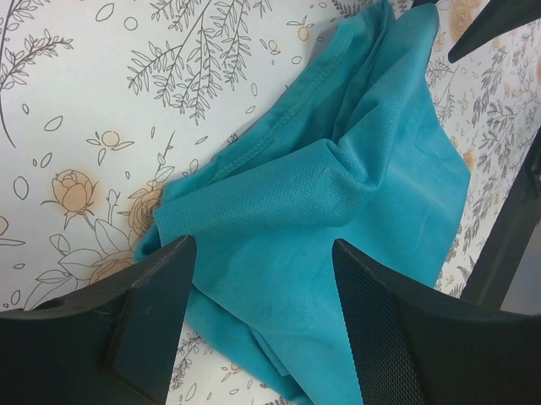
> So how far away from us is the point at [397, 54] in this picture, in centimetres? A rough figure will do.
20 cm
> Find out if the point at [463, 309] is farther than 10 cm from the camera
no
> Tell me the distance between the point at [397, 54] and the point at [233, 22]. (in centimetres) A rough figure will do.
10 cm
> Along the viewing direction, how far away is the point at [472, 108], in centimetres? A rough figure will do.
35 cm
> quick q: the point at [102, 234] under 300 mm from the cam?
yes
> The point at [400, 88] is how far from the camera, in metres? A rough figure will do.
0.17 m
